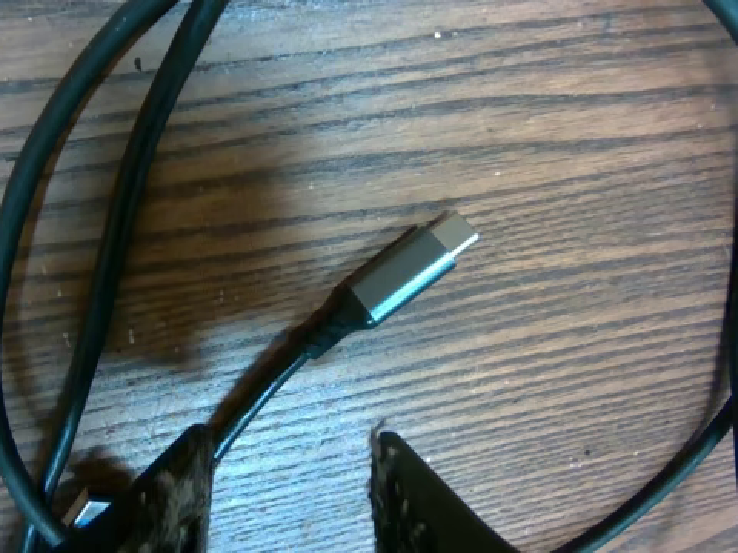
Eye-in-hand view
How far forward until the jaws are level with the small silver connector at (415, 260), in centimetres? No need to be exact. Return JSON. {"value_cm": 2}
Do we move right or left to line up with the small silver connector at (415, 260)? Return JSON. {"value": "right"}
